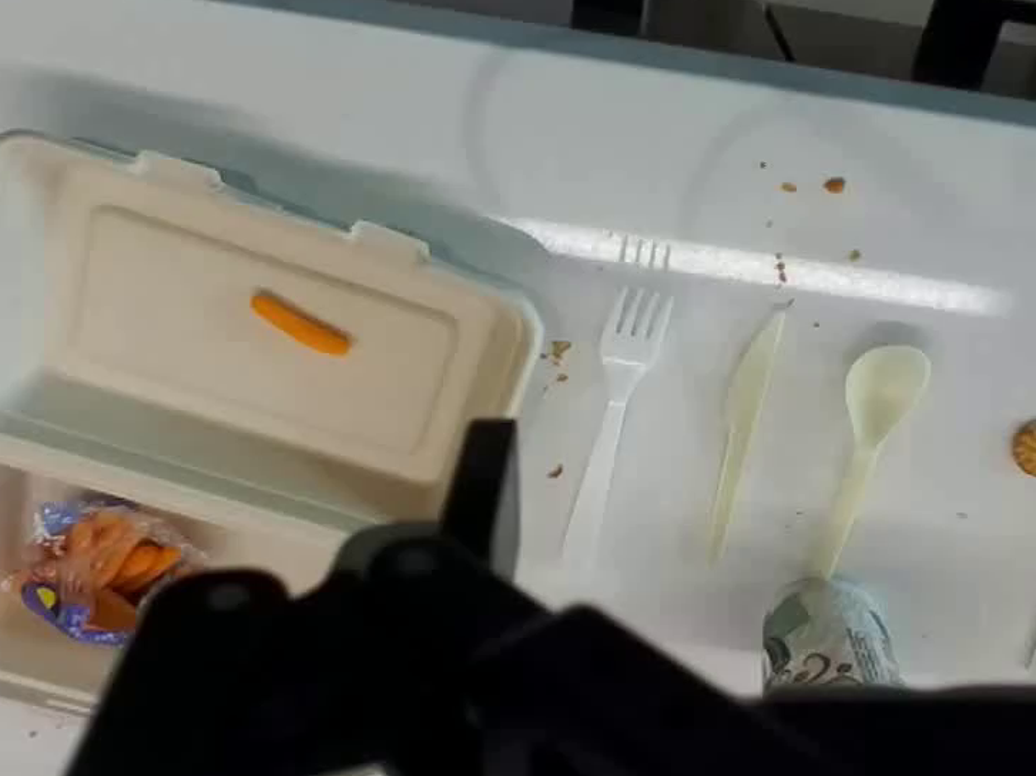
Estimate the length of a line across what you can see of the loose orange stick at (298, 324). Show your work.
Real size: about 4.7 cm
Edges: (250, 299), (348, 351)
Size in pixels = sqrt((348 - 250)^2 + (351 - 299)^2) = 111 px
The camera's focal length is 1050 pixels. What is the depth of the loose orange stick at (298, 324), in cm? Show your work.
Depth = focal length * real size / size in pixels = 1050 * 4.7 / 111 = 44.5 cm
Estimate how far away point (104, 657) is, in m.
0.555
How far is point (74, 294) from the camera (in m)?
0.458
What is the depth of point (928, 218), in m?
0.435
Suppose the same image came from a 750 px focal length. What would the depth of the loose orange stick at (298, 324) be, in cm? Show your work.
Depth = focal length * real size / size in pixels = 750 * 4.7 / 111 = 31.8 cm
